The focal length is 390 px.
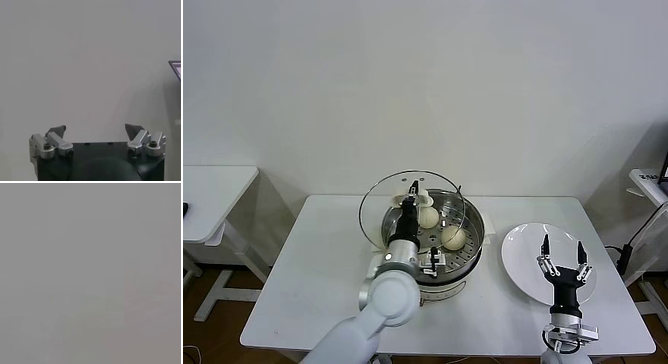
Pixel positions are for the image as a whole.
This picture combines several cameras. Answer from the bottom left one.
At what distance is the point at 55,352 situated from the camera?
540 millimetres

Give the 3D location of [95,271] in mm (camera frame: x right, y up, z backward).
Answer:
(8, 3, -537)

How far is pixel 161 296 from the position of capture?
0.511 metres

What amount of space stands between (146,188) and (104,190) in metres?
0.057

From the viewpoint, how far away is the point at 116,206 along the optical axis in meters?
0.538

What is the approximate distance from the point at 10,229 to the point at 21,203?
0.038m

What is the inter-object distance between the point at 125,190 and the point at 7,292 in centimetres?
20.9

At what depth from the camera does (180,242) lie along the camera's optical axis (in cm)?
51.1

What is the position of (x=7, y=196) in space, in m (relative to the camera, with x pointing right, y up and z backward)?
(-0.106, 0.103, -0.577)

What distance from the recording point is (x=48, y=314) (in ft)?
1.796

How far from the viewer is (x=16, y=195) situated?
57.4 centimetres

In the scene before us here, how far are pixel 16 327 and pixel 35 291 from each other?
0.054m

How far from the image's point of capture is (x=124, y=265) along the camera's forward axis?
52.8cm

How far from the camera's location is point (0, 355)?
0.558m

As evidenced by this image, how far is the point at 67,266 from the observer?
1.795 ft

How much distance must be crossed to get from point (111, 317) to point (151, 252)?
4.03 inches

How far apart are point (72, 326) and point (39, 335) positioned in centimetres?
4.7

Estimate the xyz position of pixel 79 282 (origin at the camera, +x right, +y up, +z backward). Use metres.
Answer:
(-0.011, -0.013, -0.540)
